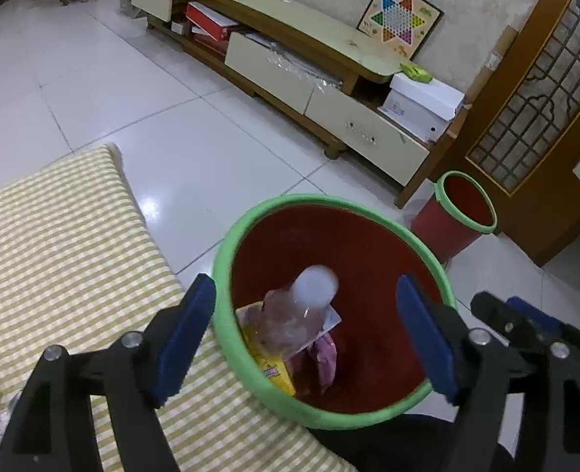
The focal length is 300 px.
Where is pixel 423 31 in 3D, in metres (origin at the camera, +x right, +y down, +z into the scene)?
(0.532, -0.806, 0.915)

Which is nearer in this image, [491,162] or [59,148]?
[59,148]

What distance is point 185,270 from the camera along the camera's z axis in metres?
0.73

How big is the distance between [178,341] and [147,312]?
0.18 m

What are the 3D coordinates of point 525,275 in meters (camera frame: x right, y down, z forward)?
(1.078, 0.225, 1.074)

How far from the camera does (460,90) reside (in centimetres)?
100.0

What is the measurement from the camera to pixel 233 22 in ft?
3.41

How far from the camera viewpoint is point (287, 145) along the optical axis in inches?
43.24

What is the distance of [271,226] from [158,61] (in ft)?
4.53

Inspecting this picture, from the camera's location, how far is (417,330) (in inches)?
3.66

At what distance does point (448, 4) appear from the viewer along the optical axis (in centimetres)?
79.4

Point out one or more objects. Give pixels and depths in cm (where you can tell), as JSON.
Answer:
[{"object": "game board", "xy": [400, 16], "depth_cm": 92.8}, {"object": "cloth", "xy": [40, 245]}]

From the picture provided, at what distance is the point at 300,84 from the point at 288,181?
0.38 m

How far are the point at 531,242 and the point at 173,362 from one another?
1553 millimetres

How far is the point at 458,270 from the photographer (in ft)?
3.23

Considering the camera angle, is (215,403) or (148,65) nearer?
(215,403)

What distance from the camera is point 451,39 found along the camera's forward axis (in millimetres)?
884
